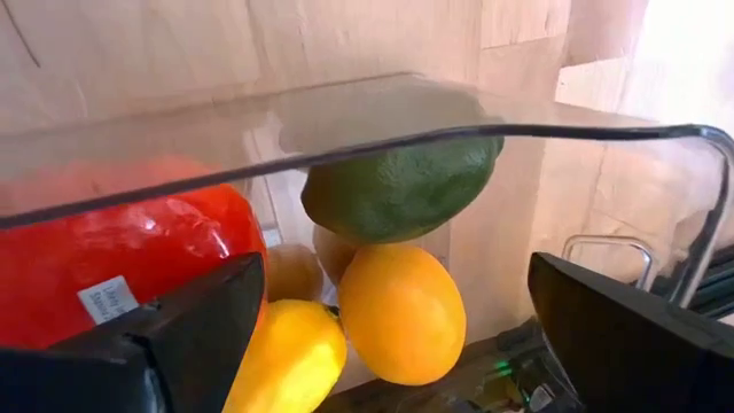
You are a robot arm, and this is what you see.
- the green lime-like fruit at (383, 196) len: 64 millimeters
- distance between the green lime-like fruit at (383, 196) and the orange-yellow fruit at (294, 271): 88 millimeters
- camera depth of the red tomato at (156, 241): 94 millimeters
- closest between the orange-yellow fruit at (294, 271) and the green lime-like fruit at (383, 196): the green lime-like fruit
